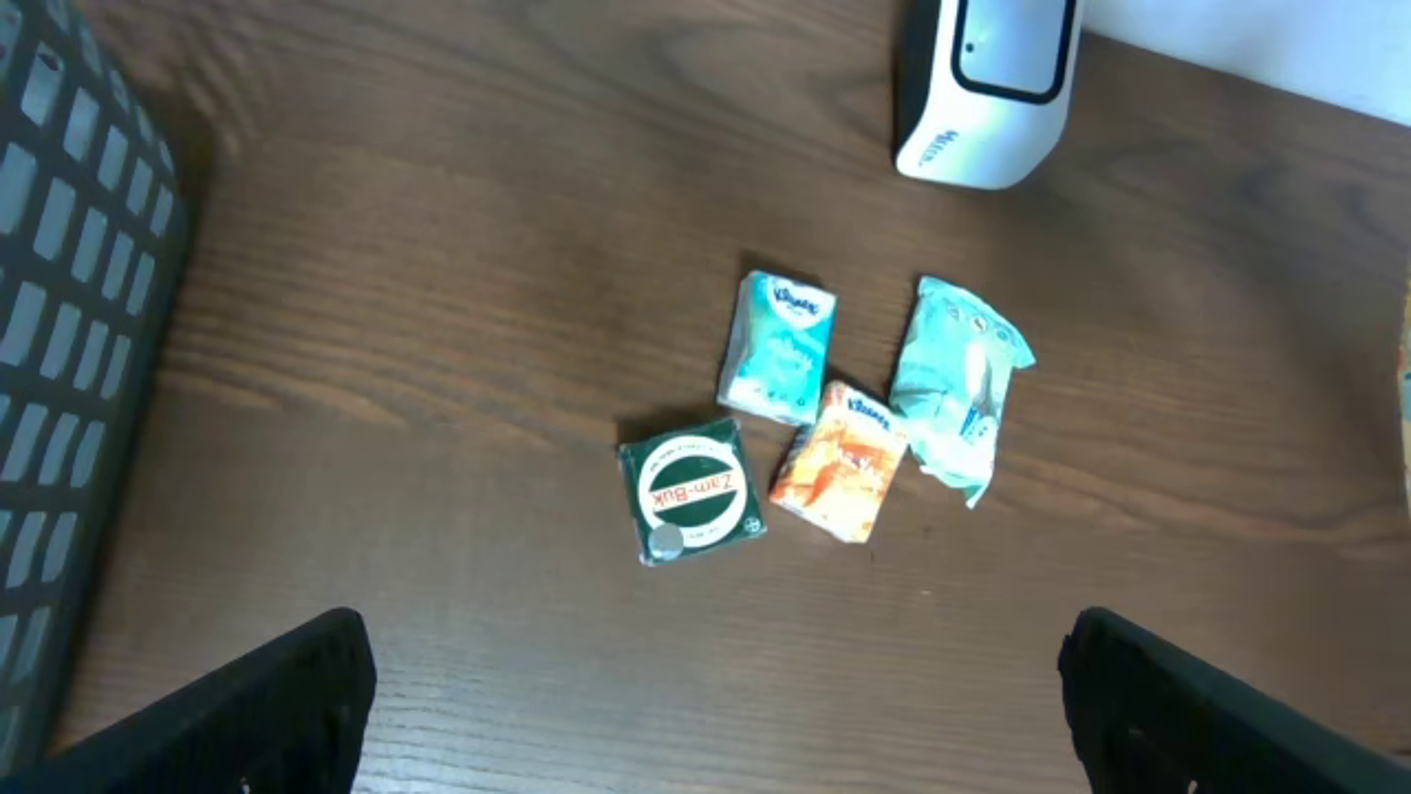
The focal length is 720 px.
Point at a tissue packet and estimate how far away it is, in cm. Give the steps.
Location: (962, 351)
Endpoints: (898, 371), (1001, 411)
Size in the image = sqrt((1001 - 898)**2 + (411 - 371)**2) = 110 px
Actual size ~ 6.0 cm
Depth = focal length * actual size / size in the image = 720 * 6.0 / 110 = 39.3 cm
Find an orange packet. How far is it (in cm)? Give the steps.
Location: (845, 455)
Endpoints: (814, 522), (878, 401)
Size in the image = sqrt((878 - 814)**2 + (522 - 401)**2) = 137 px
Actual size ~ 7.5 cm
Depth = focal length * actual size / size in the image = 720 * 7.5 / 137 = 39.4 cm
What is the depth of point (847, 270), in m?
0.433
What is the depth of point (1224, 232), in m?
0.507
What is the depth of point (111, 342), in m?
0.294
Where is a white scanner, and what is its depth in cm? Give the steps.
Location: (986, 51)
Endpoints: (897, 91), (1067, 95)
Size in the image = sqrt((1067 - 897)**2 + (95 - 91)**2) = 170 px
Actual size ~ 9.7 cm
Depth = focal length * actual size / size in the image = 720 * 9.7 / 170 = 41.1 cm
